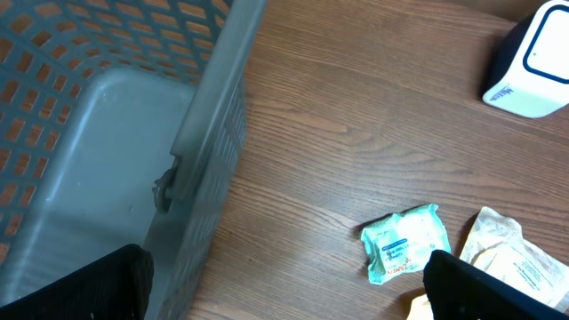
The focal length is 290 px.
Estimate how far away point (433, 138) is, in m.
0.414
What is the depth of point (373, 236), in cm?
36.4
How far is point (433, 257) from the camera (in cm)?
9.3
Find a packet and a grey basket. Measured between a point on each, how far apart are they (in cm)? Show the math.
Packet: at (402, 238), depth ~ 36.6 cm
Grey basket: at (113, 96), depth ~ 40.0 cm
Offset in the image plane ~ 43.2 cm
Depth offset = 40.0 - 36.6 = 3.4 cm
Straight-line distance = sqrt(offset in the image plane**2 + depth offset**2) = sqrt(43.2**2 + 3.4**2) = 43.3 cm
